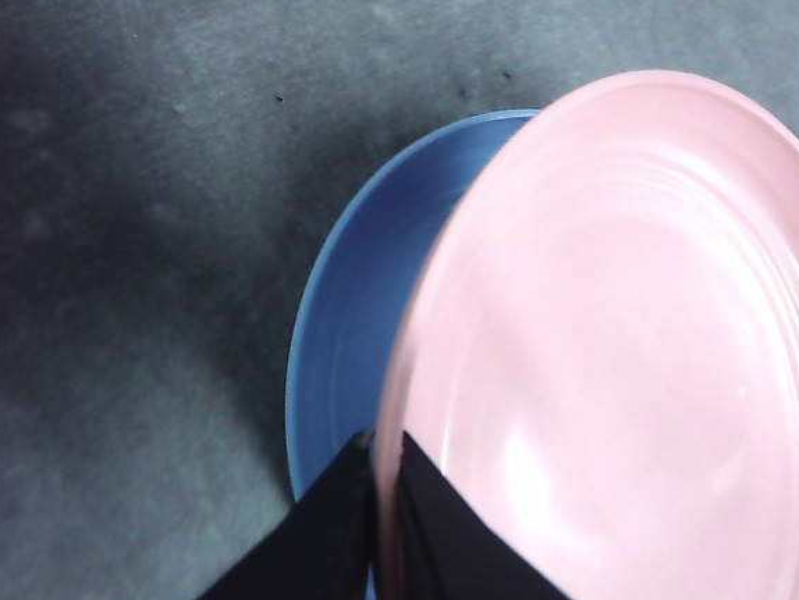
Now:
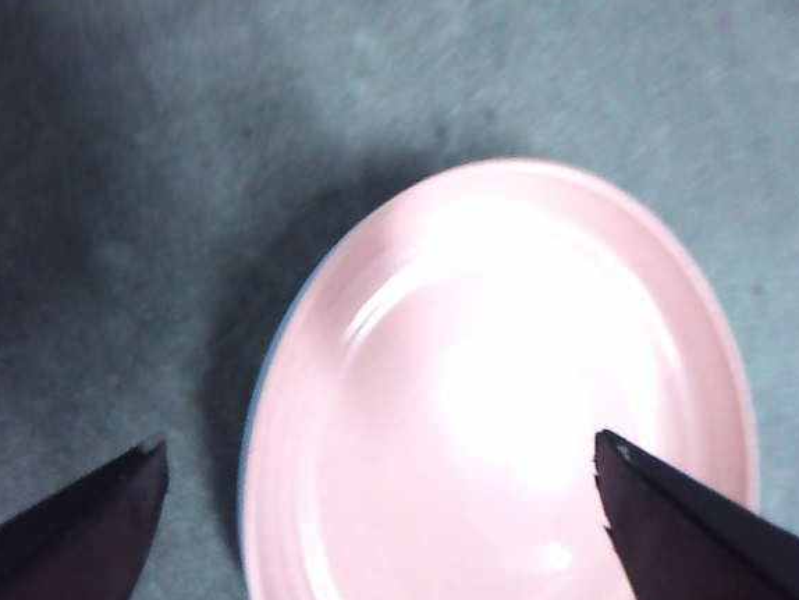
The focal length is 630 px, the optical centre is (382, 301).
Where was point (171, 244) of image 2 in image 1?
[214, 203]
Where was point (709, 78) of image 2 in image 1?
[723, 34]
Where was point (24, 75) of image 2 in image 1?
[72, 53]
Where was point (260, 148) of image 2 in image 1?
[292, 113]
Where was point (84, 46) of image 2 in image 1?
[125, 25]
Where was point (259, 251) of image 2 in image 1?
[296, 208]
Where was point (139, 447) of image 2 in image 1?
on the gripper
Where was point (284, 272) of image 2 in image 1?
[321, 228]
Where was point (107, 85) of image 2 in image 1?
[148, 60]
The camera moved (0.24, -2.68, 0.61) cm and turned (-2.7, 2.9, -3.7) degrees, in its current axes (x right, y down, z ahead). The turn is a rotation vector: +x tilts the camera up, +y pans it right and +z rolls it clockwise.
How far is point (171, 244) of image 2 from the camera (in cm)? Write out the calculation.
In image 1: (214, 203)
Lens distortion: small
Without the rotation = (214, 203) rotated by (2.7, -2.9, 3.7) degrees = (186, 159)
Shift in y = 159 − 244 = -85 px
Pixels from centre = 159 − 301 = -142 px
Depth = (focal length × move down − pixels from centre × move ahead) / shift = (630 × (-2.68) − (-142) × 0.61) / (-85) = (-1688.4 − (-86.62)) / (-85) = -1601.78 / (-85) = 18.8 cm
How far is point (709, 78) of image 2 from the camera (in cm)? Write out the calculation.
In image 1: (723, 34)
Lens distortion: small
Without the rotation = (723, 34) rotated by (2.7, -2.9, 3.7) degrees = (706, 28)
Shift in y = 28 − 78 = -50 px
Pixels from centre = 28 − 301 = -273 px
Depth = (focal length × move down − pixels from centre × move ahead) / shift = (630 × (-2.68) − (-273) × 0.61) / (-50) = (-1688.4 − (-166.53)) / (-50) = -1521.87 / (-50) = 30.4 cm
